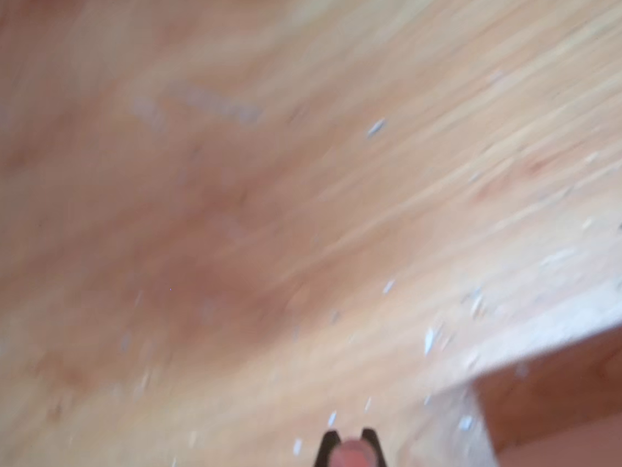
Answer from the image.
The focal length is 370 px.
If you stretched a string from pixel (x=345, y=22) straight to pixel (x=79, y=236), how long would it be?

Roughly 119mm.

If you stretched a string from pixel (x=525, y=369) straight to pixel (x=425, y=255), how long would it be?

Roughly 50mm.

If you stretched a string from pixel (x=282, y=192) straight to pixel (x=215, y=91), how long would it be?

Roughly 38mm.

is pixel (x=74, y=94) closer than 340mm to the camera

Yes.

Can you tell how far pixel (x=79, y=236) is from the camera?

Roughly 149mm.

